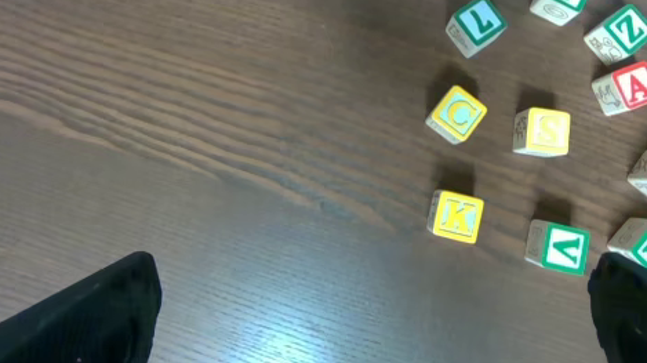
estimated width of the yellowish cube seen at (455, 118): 0.031 metres
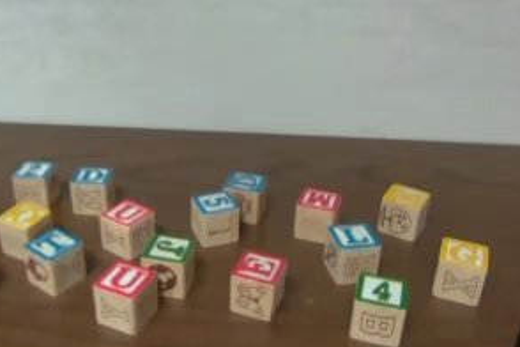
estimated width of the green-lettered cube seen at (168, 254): 0.033 metres
